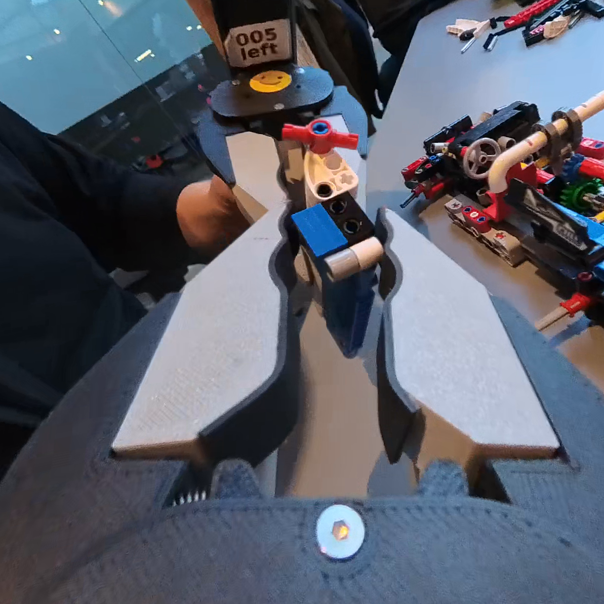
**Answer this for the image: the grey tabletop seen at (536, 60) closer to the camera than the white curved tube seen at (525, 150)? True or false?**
false

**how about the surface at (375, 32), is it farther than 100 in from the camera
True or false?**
false

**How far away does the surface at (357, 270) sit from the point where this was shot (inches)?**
About 4.3 in from the camera.

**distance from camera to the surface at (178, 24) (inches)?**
That's 102.7 in.

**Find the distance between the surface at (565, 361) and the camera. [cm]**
It's roughly 7.6 cm from the lens.

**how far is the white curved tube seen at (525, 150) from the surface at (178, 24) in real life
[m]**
My estimate is 3.171 m.

